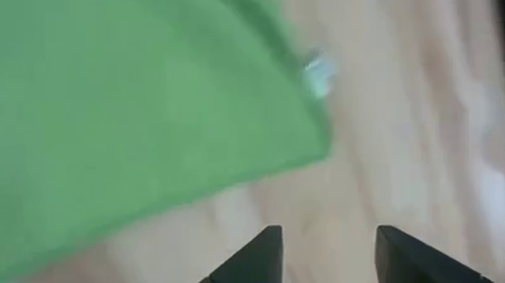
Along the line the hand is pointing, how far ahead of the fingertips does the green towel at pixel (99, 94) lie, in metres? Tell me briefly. Estimated 0.083 m.
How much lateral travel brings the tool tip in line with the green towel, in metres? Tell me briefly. About 0.093 m to the left.
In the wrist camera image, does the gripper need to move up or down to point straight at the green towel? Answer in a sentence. The answer is up.
